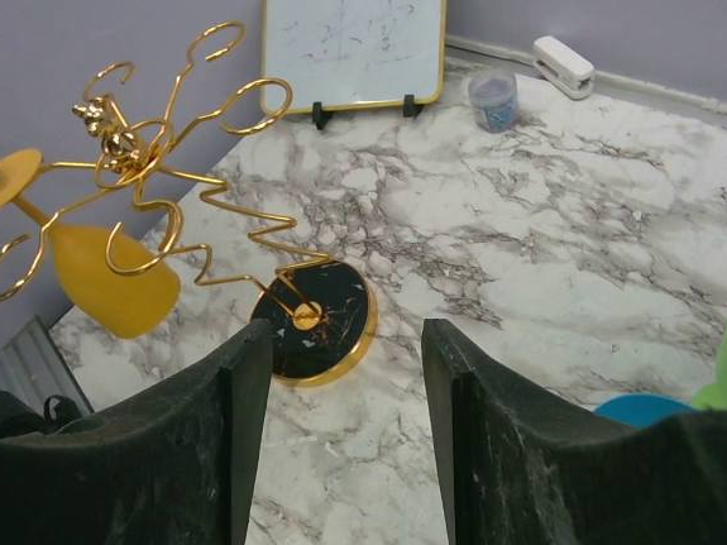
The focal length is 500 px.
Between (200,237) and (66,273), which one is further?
(200,237)

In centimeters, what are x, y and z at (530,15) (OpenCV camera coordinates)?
(22.0, -33.8, 64.3)

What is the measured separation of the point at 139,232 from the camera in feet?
2.673

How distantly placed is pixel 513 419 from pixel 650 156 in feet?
1.857

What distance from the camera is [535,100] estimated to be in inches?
25.08

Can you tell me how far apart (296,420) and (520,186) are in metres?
0.363

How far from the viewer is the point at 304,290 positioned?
584 millimetres

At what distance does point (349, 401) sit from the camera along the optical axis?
0.515m

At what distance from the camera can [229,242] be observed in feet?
2.307

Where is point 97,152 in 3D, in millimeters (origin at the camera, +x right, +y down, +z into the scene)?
(-386, -175, 720)

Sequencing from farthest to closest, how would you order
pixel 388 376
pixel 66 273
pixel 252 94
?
pixel 252 94
pixel 388 376
pixel 66 273

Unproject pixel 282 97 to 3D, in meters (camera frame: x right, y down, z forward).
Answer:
(-0.126, -0.272, 0.771)

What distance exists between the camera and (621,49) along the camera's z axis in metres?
0.588

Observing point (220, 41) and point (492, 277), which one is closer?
point (492, 277)

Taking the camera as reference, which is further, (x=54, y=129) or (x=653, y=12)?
(x=54, y=129)

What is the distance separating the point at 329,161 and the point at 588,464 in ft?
2.285

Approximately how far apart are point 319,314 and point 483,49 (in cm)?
47.3

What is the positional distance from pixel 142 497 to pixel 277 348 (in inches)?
19.75

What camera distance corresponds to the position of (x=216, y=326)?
63.2 cm

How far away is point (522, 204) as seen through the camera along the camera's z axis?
562mm

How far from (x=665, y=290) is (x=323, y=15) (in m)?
0.595

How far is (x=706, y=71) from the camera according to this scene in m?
0.535

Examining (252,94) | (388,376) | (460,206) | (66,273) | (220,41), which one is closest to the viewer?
(66,273)
